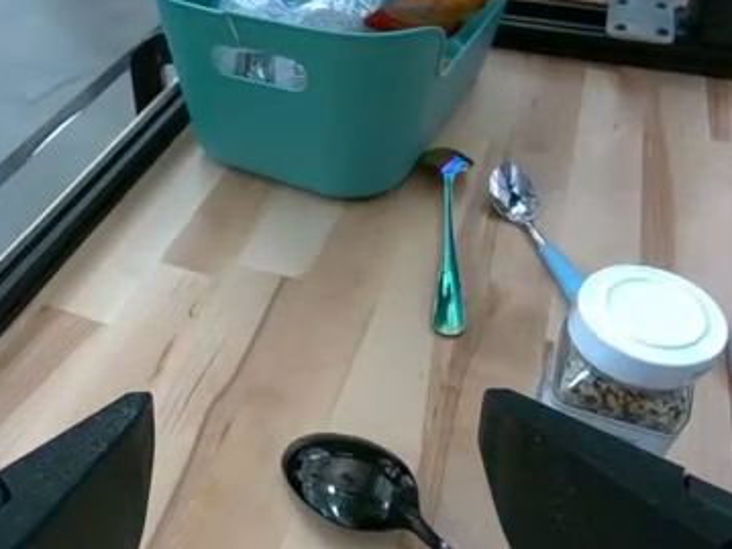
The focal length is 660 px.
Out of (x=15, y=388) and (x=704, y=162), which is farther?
(x=704, y=162)

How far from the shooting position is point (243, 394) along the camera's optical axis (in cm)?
32.0

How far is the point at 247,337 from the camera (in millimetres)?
346

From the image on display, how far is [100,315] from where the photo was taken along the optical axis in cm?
34.9

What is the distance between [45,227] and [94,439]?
0.333 metres

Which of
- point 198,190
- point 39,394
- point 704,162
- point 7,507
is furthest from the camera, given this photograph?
point 704,162

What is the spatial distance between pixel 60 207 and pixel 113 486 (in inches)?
13.80

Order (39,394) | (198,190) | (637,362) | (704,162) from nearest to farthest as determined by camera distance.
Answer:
(637,362) < (39,394) < (198,190) < (704,162)

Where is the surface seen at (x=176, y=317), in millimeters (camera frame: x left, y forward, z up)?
(104, 352, -23)

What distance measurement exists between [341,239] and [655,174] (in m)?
0.220

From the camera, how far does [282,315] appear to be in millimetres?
359

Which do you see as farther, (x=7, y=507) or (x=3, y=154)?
(x=3, y=154)

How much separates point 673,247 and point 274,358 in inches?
9.76

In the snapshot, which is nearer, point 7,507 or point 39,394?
point 7,507

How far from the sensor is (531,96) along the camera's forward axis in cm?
54.0

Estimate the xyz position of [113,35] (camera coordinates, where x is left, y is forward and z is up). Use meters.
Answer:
(0.974, 2.463, 0.922)

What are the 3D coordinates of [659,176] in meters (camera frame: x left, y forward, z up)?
(-0.190, 0.473, 0.064)

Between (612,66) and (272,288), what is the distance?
1.219 ft

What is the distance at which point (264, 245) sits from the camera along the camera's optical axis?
398mm

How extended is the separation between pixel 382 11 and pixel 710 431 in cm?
28.2

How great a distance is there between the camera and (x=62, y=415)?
30.1 cm

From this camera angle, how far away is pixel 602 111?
529 millimetres

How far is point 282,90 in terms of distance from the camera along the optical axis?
37.5 centimetres
